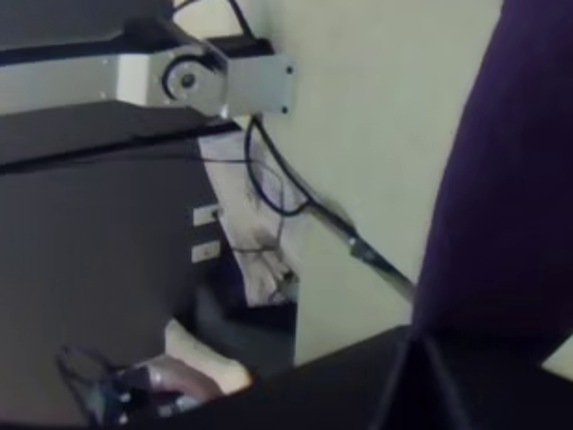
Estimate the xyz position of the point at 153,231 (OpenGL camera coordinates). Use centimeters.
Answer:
(-46.5, -6.1, -219.7)

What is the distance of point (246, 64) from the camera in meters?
0.563

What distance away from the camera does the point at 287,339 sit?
2114 mm

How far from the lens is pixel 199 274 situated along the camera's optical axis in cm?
240.1

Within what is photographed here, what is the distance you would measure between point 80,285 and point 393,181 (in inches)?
73.48

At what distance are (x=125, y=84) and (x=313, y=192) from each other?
0.639 feet

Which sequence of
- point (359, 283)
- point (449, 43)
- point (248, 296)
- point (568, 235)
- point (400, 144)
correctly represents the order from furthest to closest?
1. point (248, 296)
2. point (359, 283)
3. point (400, 144)
4. point (449, 43)
5. point (568, 235)

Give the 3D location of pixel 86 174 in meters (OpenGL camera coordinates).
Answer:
(-0.639, 0.120, -1.959)

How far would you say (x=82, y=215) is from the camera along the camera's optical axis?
201.8 centimetres

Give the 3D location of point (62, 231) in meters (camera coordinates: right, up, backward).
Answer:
(-0.738, -0.061, -2.006)

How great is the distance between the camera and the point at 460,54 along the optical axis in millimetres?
386

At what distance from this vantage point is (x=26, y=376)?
85.94 inches

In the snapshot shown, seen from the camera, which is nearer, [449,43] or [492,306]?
[492,306]

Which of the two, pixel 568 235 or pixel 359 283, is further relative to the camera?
pixel 359 283

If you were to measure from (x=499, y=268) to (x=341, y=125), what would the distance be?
1.368 feet

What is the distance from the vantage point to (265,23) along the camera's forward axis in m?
0.598

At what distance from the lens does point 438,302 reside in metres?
0.117

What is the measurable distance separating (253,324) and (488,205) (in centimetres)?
218.4

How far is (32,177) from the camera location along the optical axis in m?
1.864

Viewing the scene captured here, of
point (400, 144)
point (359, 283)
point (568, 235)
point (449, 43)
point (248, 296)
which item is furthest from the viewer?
point (248, 296)

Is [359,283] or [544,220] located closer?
[544,220]

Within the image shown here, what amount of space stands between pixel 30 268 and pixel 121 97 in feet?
5.428

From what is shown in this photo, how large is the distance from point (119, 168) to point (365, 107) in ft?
5.373
